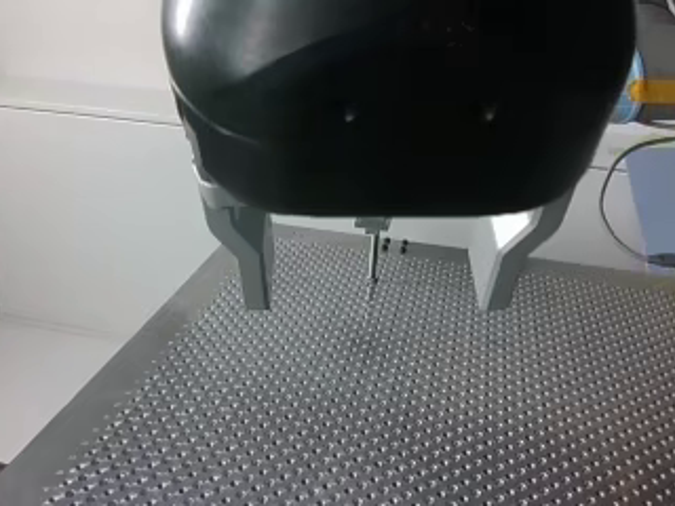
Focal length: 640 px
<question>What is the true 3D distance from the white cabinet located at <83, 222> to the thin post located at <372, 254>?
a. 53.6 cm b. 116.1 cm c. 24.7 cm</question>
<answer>b</answer>
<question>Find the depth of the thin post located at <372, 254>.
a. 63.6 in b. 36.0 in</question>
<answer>b</answer>
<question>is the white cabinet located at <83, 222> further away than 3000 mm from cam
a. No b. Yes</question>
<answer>a</answer>
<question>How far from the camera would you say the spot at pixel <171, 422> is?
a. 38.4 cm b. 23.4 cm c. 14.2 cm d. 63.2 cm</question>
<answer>d</answer>
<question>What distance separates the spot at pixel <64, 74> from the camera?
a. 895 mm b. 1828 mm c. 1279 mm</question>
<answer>b</answer>
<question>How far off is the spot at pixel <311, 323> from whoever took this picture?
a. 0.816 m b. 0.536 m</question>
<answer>a</answer>
